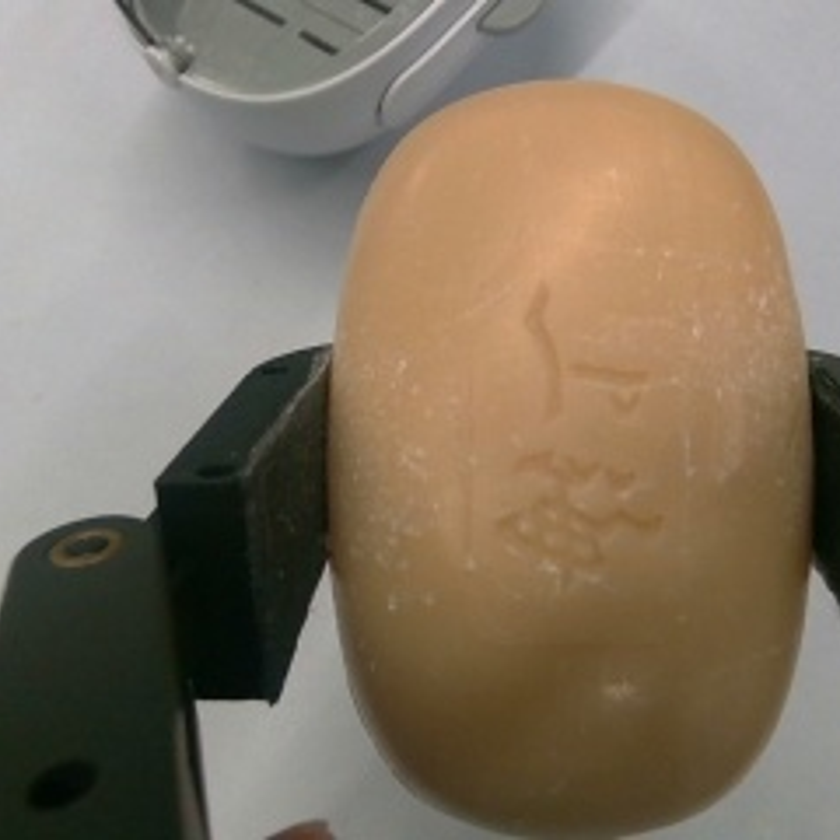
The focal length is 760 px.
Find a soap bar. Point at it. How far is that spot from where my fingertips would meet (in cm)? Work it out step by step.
Where the fingertips would meet: at (548, 387), depth ~ 10.8 cm
Soap bar: at (572, 449), depth ~ 7.7 cm
Ahead = object depth - fingertip depth = 7.7 - 10.8 = -3.1 cm
Right of the fingertips ~ 0.1 cm
Down from the fingertips ~ 0.8 cm
Total distance = sqrt(ahead**2 + right**2 + down**2) = sqrt((-3.1)**2 + 0.1**2 + 0.8**2) = 3.2 cm
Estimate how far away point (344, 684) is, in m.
0.188
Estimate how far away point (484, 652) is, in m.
0.077
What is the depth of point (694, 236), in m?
0.084
